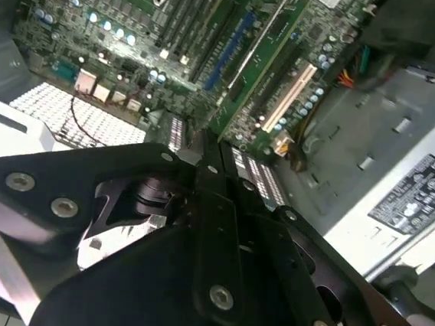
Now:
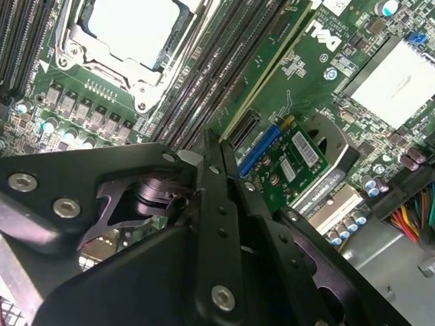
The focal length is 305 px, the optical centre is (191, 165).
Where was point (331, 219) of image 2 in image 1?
[296, 87]
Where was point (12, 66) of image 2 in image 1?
out of view
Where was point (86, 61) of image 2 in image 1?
out of view
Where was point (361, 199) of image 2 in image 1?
[316, 68]
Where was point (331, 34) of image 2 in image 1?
out of view
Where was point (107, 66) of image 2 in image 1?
out of view
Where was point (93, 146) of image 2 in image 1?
[123, 32]
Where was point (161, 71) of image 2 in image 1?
out of view
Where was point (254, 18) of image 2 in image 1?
out of view
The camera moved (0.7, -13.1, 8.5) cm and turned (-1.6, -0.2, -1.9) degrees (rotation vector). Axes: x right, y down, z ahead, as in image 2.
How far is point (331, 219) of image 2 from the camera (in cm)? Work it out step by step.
Same point in image 1: (296, 87)
Lens distortion: small
With the camera's turn undone = (296, 87) rotated by (1.6, 0.2, 1.9) degrees = (301, 81)
Disparity in y = 81 - 219 = -138 px
Pixels from centre = 81 - 165 = -84 px
Depth = (focal length * move down - pixels from centre * move ahead) / disparity = (305 * (-13.1) - (-84) * 8.5) / (-138) = (-3995.5 - (-714)) / (-138) = -3281.5 / (-138) = 23.8 cm
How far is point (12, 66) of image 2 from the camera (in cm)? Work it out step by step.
Same point in image 1: out of view, so can't triangulate
Estimated depth: about 19.1 cm
